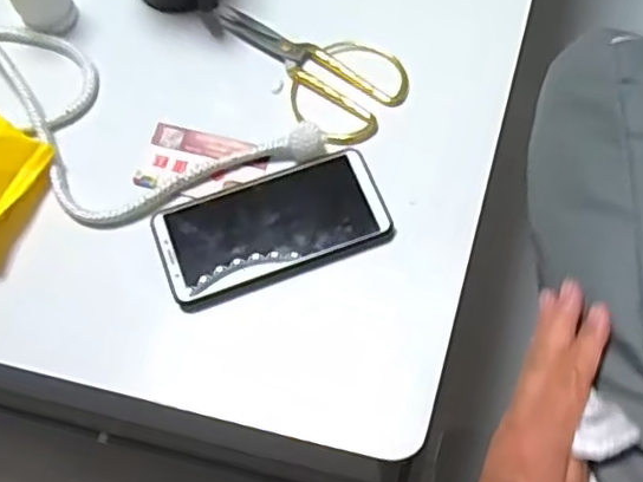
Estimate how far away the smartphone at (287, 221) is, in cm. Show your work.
Opposite edges: (163, 267), (378, 191)
Physical size across the view ≈ 15.9 cm
Size in the image = √((378 - 163)² + (267 - 191)²) = 228 px
Focal length ≈ 700 px
Depth = focal length · physical size / size in the image = 700 · 15.9 / 228 = 48.8 cm
